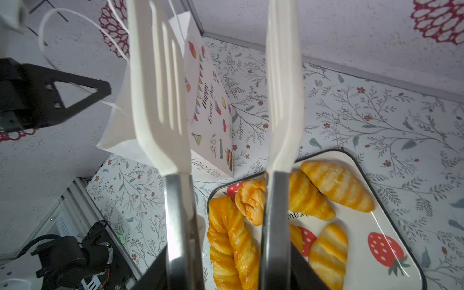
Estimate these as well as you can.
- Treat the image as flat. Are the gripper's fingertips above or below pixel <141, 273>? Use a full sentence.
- The gripper's fingertips appear above pixel <141, 273> in the image.
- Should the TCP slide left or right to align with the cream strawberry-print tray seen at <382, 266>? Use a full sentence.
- Compared with the jaws, the cream strawberry-print tray seen at <382, 266> is off to the right.
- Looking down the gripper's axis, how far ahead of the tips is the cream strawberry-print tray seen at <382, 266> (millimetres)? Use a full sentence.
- The axial distance from the jaws to the cream strawberry-print tray seen at <382, 266> is 100 millimetres.
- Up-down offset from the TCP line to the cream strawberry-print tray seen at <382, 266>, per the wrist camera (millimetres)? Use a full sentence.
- In the tool frame, the up-or-down offset from the tool line to the cream strawberry-print tray seen at <382, 266> is 231 millimetres down.
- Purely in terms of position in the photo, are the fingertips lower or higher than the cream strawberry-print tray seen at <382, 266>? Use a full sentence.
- In the photo, the fingertips appear higher than the cream strawberry-print tray seen at <382, 266>.
